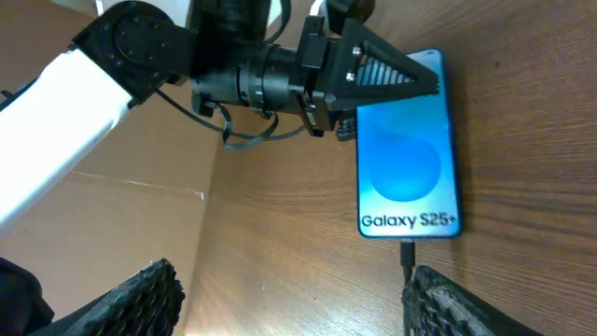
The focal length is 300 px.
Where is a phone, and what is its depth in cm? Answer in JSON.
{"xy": [409, 191], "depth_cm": 23.7}
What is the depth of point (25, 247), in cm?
71.1
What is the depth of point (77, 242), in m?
0.755
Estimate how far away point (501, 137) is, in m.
0.208
